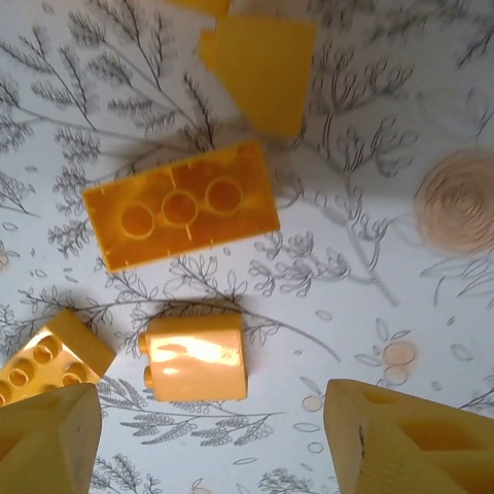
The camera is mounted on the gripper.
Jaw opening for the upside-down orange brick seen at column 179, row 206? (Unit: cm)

I'd estimate 3.0 cm.

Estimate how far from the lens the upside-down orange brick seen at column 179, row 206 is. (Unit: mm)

It's 141 mm away.

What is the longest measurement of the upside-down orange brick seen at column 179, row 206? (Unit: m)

Maybe 0.064 m.

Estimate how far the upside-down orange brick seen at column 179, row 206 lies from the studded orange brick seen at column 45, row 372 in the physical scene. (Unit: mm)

About 89 mm apart.

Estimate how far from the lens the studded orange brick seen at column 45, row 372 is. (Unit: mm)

Approximately 163 mm.

